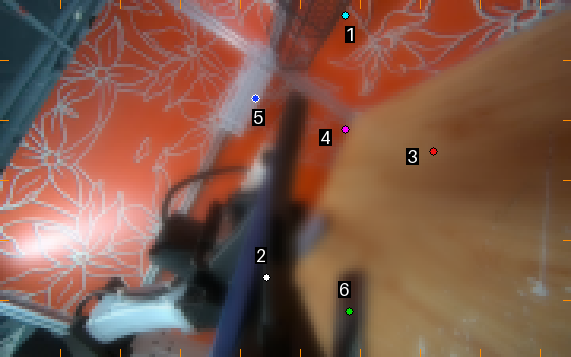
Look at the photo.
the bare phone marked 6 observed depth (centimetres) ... 38
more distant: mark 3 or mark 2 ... mark 3
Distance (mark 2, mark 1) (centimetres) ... 59
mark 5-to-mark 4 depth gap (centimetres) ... 18
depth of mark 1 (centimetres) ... 48
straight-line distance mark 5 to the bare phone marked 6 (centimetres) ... 59
